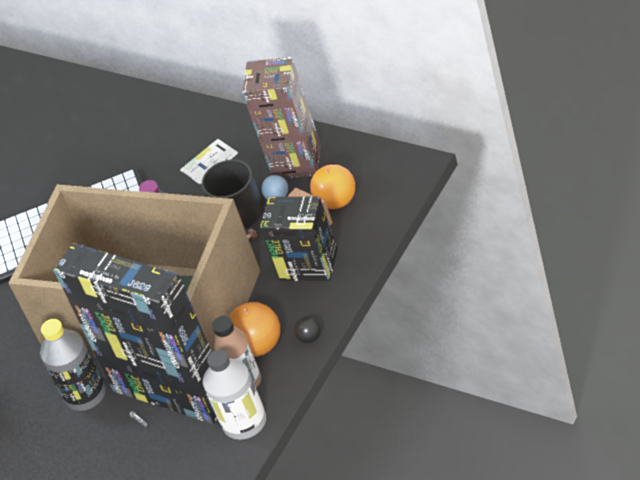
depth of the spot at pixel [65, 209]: 326 cm.
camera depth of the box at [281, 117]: 328 cm.
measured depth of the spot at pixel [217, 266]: 311 cm.
